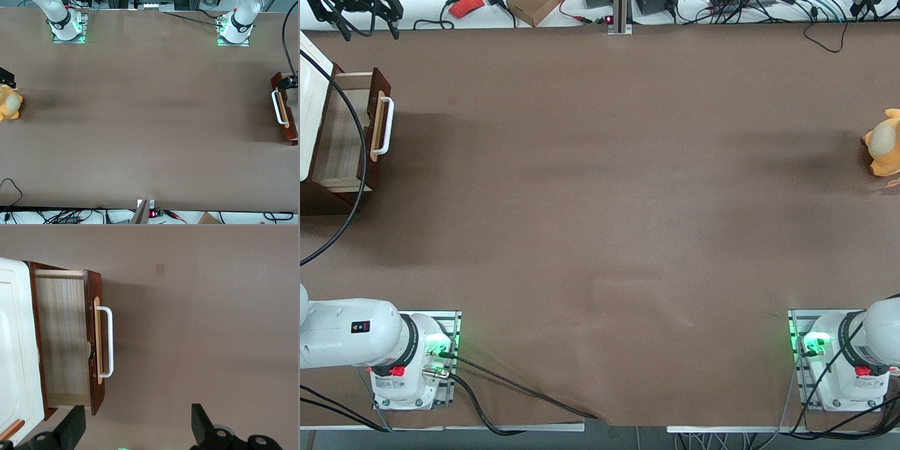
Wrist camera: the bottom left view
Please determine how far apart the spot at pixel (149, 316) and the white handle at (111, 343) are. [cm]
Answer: ~16.9 centimeters
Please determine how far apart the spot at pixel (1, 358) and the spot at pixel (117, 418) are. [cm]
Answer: ~45.3 centimeters
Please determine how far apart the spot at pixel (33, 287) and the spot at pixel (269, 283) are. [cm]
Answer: ~56.7 centimeters
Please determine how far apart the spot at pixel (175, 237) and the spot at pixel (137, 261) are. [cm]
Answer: ~11.9 centimeters
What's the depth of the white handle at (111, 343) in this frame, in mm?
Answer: The depth is 415 millimeters.
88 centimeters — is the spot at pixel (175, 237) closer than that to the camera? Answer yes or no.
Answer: yes
